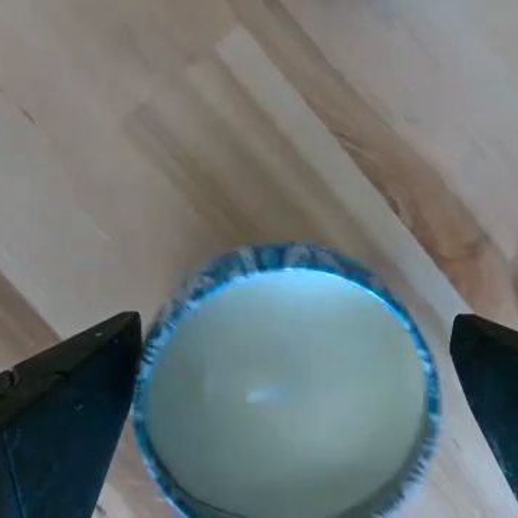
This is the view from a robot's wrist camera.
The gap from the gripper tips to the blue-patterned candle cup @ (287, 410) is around 16 millimetres.
